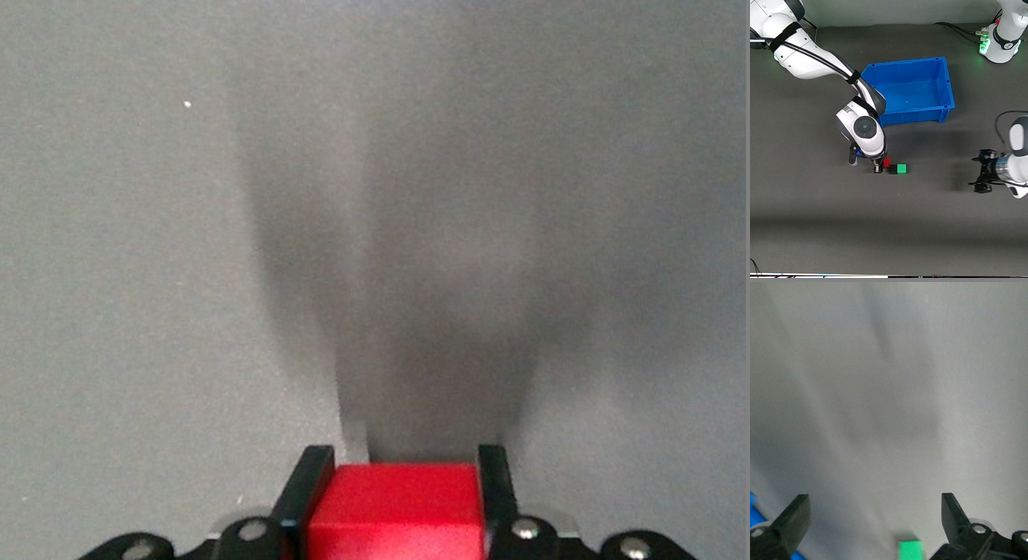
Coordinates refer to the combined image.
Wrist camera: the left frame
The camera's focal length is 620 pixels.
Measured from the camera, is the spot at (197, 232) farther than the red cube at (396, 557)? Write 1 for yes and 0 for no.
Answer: 1
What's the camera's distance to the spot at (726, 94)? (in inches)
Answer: The depth is 5.8 inches.
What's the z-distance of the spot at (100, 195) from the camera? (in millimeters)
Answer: 176 millimeters.
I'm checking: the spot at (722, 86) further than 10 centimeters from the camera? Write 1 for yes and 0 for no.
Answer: 1
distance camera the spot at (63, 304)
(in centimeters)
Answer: Close to 18.4 centimeters.
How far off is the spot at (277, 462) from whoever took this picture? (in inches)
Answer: About 7.3 inches from the camera.
